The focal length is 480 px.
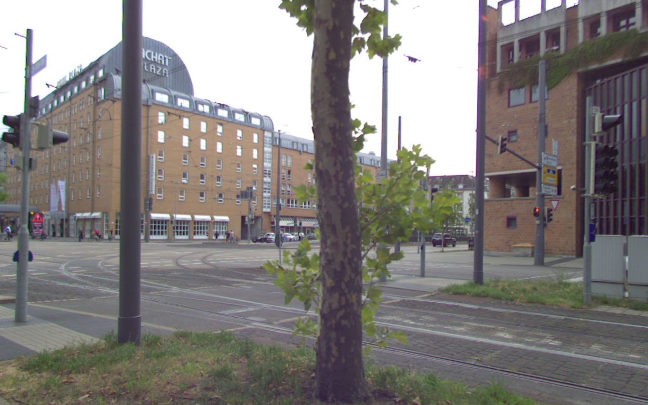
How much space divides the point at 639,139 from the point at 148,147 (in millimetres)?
60260

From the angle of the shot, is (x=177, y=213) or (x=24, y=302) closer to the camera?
(x=24, y=302)

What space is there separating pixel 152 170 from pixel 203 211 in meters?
11.4

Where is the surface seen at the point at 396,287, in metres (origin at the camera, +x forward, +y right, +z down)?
(13.72, 2.05, 2.36)

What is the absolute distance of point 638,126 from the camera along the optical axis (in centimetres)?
3011

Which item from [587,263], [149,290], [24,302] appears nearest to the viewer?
[24,302]

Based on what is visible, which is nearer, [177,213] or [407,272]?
[407,272]

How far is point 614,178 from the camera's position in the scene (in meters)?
10.8

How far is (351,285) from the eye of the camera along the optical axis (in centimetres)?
1448

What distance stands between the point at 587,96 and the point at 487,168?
29700 mm

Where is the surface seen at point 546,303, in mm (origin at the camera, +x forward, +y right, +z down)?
(10660, 4883, 2173)

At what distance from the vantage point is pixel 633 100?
30.4 metres

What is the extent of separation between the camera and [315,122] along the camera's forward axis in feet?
11.1

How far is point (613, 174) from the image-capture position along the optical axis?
10594 millimetres

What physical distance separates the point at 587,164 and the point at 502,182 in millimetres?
31172

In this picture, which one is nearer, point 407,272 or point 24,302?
point 24,302

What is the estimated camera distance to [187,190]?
75117 mm

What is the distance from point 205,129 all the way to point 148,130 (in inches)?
416

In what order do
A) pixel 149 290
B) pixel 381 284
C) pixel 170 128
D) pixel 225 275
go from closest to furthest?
pixel 149 290 → pixel 381 284 → pixel 225 275 → pixel 170 128

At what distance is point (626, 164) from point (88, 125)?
2764 inches

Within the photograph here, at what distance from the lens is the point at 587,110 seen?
10970 mm

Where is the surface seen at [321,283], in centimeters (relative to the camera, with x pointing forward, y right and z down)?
(1469, -9, 241)

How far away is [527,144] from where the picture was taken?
37.2m
